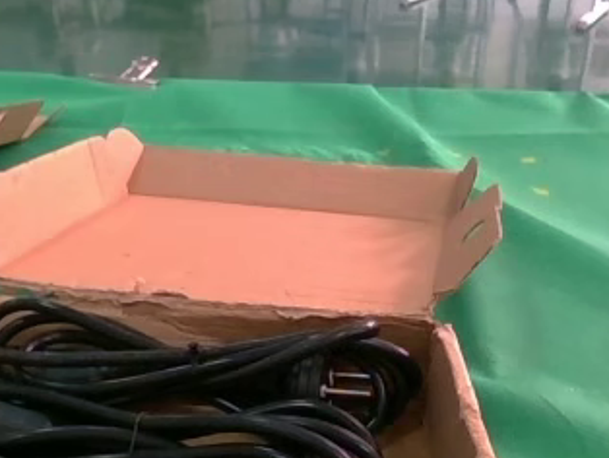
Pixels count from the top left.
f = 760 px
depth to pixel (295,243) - 47 cm
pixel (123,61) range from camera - 346 cm
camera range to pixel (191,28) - 385 cm
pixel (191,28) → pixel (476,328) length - 366 cm
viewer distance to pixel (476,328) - 41 cm
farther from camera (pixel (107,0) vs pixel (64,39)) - pixel (107,0)
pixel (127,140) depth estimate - 56 cm
